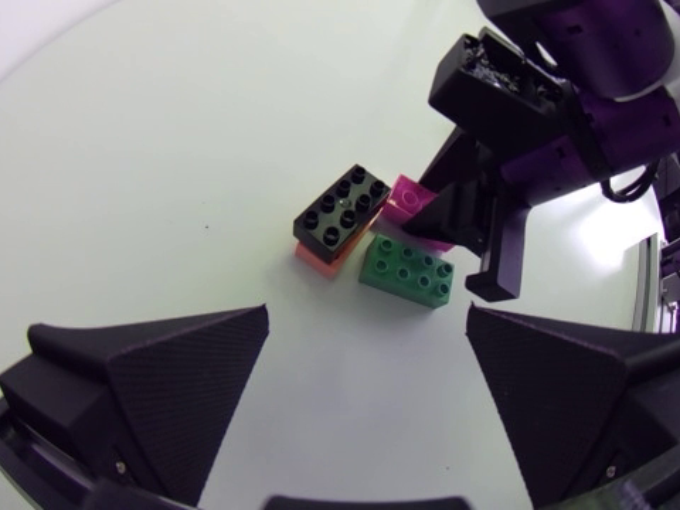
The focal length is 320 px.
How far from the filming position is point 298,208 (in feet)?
0.782

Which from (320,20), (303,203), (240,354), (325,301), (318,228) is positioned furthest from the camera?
(320,20)

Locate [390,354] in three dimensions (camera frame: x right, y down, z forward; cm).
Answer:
(3.4, 7.0, 21.4)

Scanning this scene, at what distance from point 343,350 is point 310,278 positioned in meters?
0.054

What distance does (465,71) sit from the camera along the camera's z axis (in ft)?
0.362

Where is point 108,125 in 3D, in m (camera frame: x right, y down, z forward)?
(-0.220, -0.114, 0.225)

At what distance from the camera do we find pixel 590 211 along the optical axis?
0.327 meters

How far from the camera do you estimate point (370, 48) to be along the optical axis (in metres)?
0.334

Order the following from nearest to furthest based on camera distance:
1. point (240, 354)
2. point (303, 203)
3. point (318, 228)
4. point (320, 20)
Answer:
point (240, 354)
point (318, 228)
point (303, 203)
point (320, 20)

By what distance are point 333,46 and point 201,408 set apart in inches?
14.92

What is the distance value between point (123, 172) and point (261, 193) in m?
0.123

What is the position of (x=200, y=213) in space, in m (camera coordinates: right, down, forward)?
(-0.103, -0.029, 0.220)

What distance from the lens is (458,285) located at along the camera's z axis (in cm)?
24.5

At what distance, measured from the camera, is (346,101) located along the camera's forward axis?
0.951 feet

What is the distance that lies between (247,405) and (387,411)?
0.092 m

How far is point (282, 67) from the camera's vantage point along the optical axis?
290 millimetres

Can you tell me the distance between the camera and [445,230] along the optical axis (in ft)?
0.539

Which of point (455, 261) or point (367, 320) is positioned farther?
point (455, 261)

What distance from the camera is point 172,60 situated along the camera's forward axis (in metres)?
0.266

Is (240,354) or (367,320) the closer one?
(240,354)

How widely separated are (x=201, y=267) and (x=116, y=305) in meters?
0.071

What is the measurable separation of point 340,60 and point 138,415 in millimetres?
365
